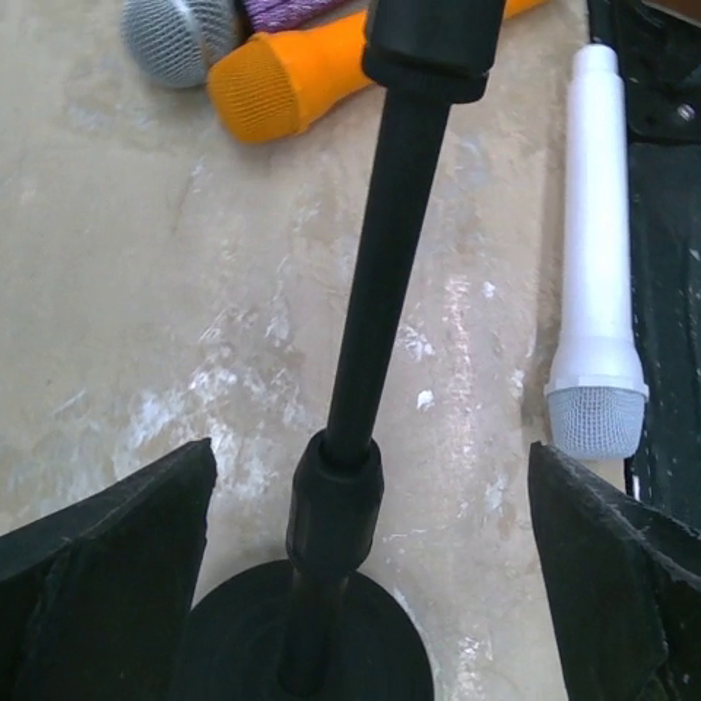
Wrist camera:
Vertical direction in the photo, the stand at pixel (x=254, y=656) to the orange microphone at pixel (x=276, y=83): up.
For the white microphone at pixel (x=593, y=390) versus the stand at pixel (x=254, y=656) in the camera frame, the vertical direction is up.
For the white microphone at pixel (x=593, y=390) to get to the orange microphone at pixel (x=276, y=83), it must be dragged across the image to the left.
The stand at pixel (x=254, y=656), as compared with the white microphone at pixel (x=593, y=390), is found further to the left in the image.
